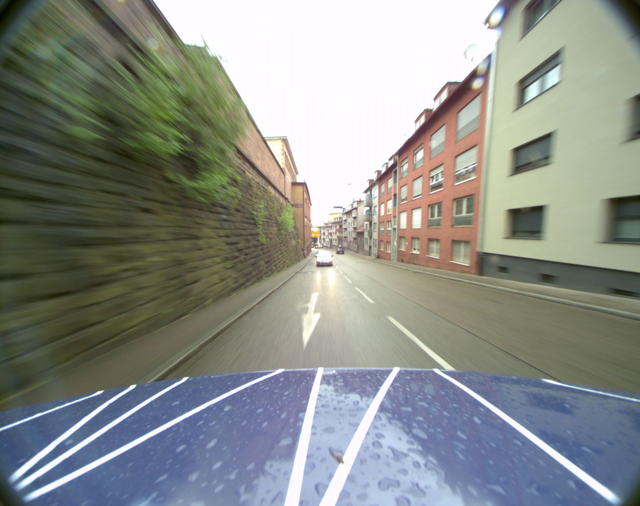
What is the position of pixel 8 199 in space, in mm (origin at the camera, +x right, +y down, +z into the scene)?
(-3593, -645, 2582)

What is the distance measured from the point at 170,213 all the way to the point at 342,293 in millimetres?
6569

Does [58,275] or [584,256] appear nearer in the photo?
[58,275]

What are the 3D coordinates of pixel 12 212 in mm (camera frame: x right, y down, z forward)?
(-3573, -495, 2604)

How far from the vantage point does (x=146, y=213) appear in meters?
4.67

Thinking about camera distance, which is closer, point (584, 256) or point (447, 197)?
point (584, 256)

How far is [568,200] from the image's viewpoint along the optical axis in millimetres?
7814

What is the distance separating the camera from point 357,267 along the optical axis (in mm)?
22778

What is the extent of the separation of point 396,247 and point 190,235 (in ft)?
78.9

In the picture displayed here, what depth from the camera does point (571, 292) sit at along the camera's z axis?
308 inches

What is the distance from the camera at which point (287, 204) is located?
96.3 ft

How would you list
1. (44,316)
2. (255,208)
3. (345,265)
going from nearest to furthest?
(44,316)
(255,208)
(345,265)

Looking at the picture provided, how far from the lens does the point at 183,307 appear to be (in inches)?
205

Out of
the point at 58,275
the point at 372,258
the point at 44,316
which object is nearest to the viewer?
the point at 44,316

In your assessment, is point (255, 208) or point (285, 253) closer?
point (255, 208)

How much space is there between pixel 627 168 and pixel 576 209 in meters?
1.57

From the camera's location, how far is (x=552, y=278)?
27.8 feet

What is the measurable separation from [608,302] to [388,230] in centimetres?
2453

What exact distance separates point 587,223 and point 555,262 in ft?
5.41

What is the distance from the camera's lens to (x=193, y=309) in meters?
5.71

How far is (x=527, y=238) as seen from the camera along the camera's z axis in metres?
9.86

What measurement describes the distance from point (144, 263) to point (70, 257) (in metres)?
1.25

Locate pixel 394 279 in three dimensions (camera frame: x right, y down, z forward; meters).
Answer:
(4.35, 1.43, 13.30)
